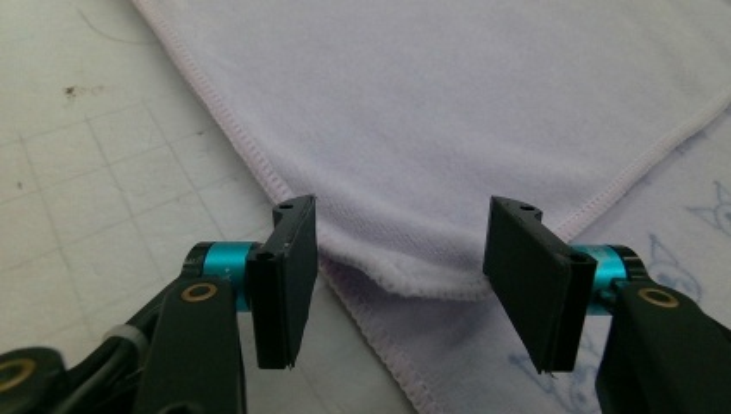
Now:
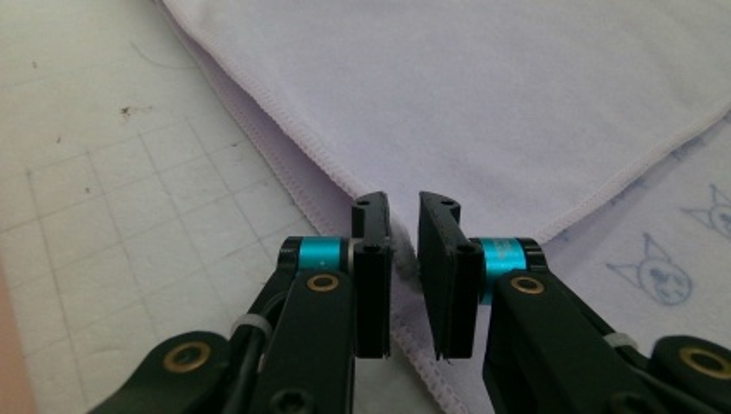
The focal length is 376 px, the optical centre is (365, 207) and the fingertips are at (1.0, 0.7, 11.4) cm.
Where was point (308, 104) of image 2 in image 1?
[285, 87]
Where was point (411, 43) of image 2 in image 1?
[399, 23]
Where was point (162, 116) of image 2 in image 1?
[115, 98]
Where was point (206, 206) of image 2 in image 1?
[165, 204]
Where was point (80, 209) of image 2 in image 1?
[9, 208]
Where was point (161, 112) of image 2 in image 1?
[113, 94]
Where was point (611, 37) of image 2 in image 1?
[609, 21]
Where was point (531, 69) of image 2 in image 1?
[529, 54]
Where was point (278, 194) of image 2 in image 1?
[250, 190]
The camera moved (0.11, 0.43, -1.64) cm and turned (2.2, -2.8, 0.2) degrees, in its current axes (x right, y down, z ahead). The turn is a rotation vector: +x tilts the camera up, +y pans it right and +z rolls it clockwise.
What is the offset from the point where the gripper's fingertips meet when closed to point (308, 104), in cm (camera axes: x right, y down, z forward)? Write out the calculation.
In image 1: (285, 87)
Lens distortion: small
With the camera's turn undone = (285, 87) rotated by (-2.2, 2.8, -0.2) degrees = (304, 104)
Parallax in x = 304 − 308 = -4 px, too small to triangulate
Depth by eye ≈ 17.5 cm
Right of the camera = (x − centre x) × depth / focal length = (308 − 365) × 17.5 / 376 = -2.7 cm
Down from the camera = (y − centre y) × depth / focal length = (104 − 207) × 17.5 / 376 = -4.8 cm
Offset = (right, down, depth) − fingertips = (-2.7, -4.8, 17.5) − (1.0, 0.7, 11.4) = (-3.7, -5.5, 6.1) cm
Between the fingers? no
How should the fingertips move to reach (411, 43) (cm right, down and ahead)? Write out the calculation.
In image 1: (399, 23)
Lens distortion: small
With the camera's turn undone = (399, 23) rotated by (-2.2, 2.8, -0.2) degrees = (416, 39)
Parallax in x = 416 − 411 = 5 px, too small to triangulate
Depth by eye ≈ 21.0 cm
Right of the camera = (x − centre x) × depth / focal length = (411 − 365) × 21.0 / 376 = 2.6 cm
Down from the camera = (y − centre y) × depth / focal length = (43 − 207) × 21.0 / 376 = -9.2 cm
Offset = (right, down, depth) − fingertips = (2.6, -9.2, 21.0) − (1.0, 0.7, 11.4) = (1.6, -9.9, 9.6) cm
Between the fingers? no
